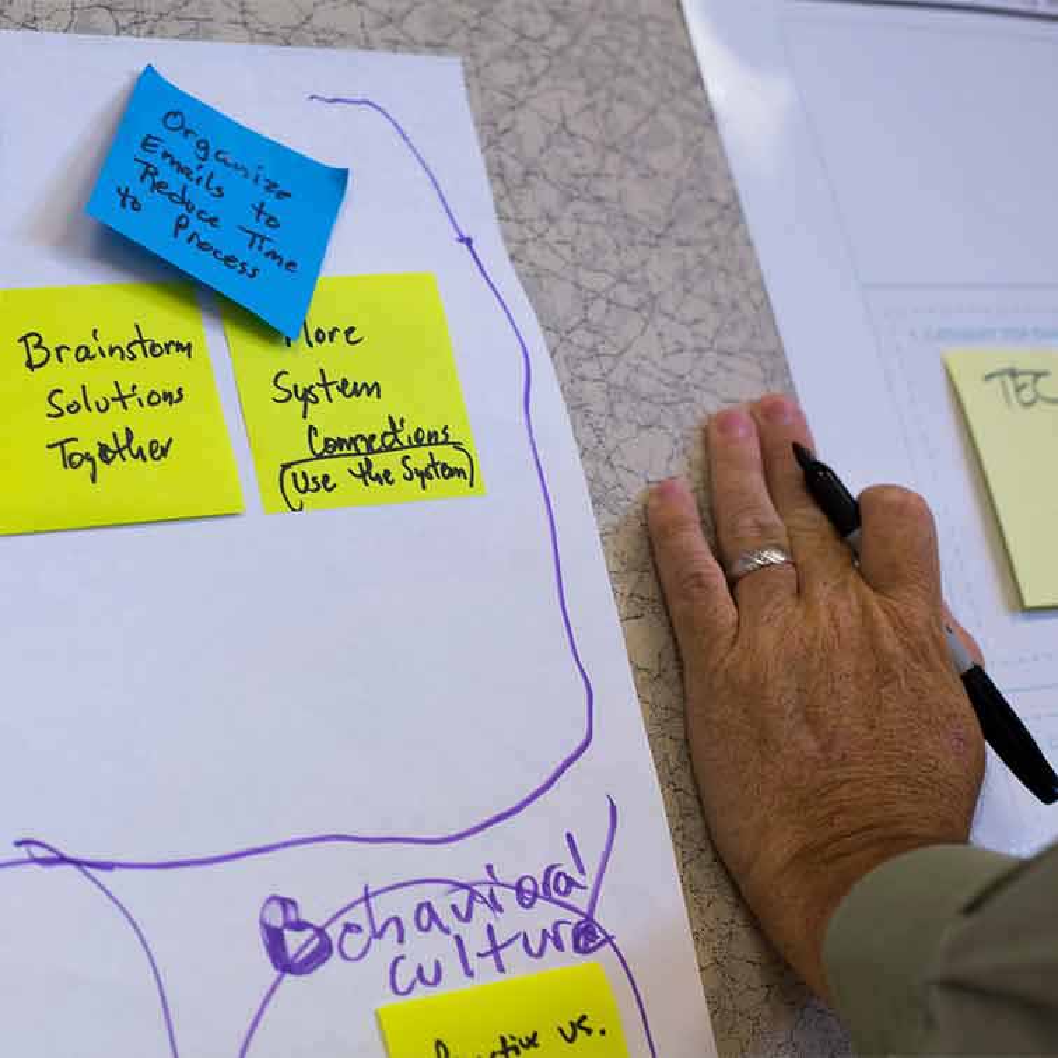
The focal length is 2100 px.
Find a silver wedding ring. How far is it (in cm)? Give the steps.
Location: (757, 561)
Opposite edges: (728, 573), (788, 552)
Size in the image = √((788 − 728)² + (573 − 552)²) = 64 px
Physical size ≈ 2.2 cm
Distance = focal length × physical size / size in the image = 2100 × 2.2 / 64 = 72.2 cm
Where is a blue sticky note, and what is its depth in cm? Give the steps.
Location: (219, 200)
Opposite edges: (121, 125), (316, 273)
Size in the image = √((316 − 121)² + (273 − 125)²) = 245 px
Physical size ≈ 8.0 cm
Distance = focal length × physical size / size in the image = 2100 × 8.0 / 245 = 68.6 cm
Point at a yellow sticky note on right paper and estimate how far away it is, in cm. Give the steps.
Location: (512, 1019)
Opposite edges: (384, 1027), (616, 1011)
Size in the image = √((616 − 384)² + (1027 − 1011)²) = 233 px
Physical size ≈ 7.1 cm
Distance = focal length × physical size / size in the image = 2100 × 7.1 / 233 = 64.0 cm
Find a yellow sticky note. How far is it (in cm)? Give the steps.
Location: (356, 399)
Opposite edges: (227, 304), (482, 491)
Size in the image = √((482 − 227)² + (491 − 304)²) = 316 px
Physical size ≈ 10.4 cm
Distance = focal length × physical size / size in the image = 2100 × 10.4 / 316 = 69.1 cm
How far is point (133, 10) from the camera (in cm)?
71.1
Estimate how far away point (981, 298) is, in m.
0.83
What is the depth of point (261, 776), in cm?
63.3
